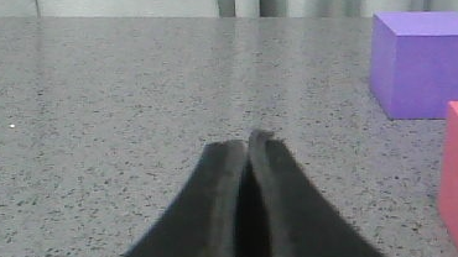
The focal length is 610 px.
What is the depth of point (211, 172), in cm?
10.2
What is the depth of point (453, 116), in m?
0.284
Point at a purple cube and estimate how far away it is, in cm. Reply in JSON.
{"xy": [428, 54], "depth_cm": 39.7}
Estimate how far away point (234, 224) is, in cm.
8.9
